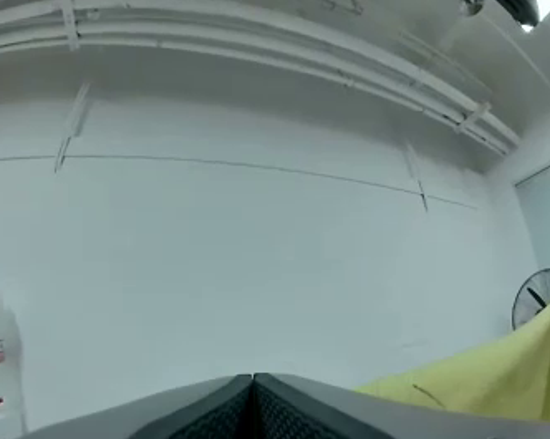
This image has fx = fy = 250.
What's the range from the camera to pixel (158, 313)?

about 3.2 feet

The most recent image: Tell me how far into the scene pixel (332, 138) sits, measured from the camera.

about 5.9 feet

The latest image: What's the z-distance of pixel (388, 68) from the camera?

about 5.1 feet

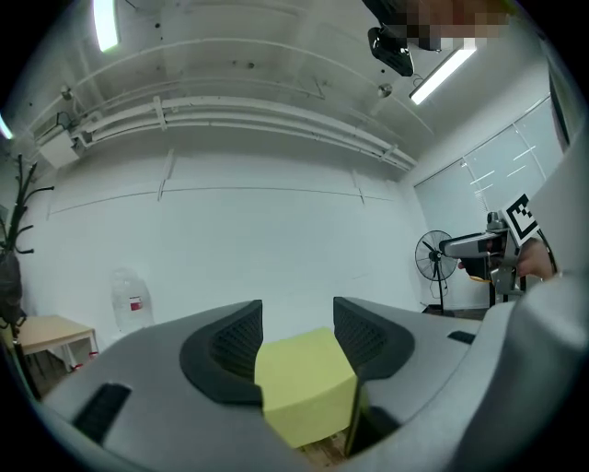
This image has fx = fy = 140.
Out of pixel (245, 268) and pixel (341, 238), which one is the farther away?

pixel (341, 238)

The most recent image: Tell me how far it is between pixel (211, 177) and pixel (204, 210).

about 1.2 feet

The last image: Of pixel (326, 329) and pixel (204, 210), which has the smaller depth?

pixel (326, 329)

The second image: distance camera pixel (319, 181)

about 5.6 feet

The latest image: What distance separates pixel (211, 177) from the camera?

about 4.1 feet

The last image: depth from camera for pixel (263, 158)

about 5.0 feet

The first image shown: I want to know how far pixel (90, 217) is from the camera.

about 3.4 feet

